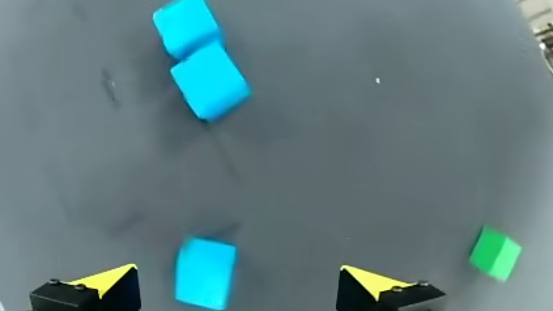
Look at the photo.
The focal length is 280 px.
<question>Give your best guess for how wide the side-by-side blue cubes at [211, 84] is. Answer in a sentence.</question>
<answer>The span of the side-by-side blue cubes at [211, 84] from edge to edge is 3.1 centimeters.</answer>
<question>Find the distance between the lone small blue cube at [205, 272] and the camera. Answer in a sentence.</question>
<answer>The camera is separated from the lone small blue cube at [205, 272] by 14.9 centimeters.</answer>
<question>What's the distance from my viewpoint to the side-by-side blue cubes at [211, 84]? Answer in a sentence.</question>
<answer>The z-distance from the camera to the side-by-side blue cubes at [211, 84] is 13.8 centimeters.</answer>
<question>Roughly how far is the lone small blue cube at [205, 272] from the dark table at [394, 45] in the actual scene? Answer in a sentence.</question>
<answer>distance from the lone small blue cube at [205, 272] to the dark table at [394, 45] is roughly 18.7 centimeters</answer>
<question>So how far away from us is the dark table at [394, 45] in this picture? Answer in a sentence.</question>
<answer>From the viewpoint of this photo, the dark table at [394, 45] is 14.8 centimeters away.</answer>
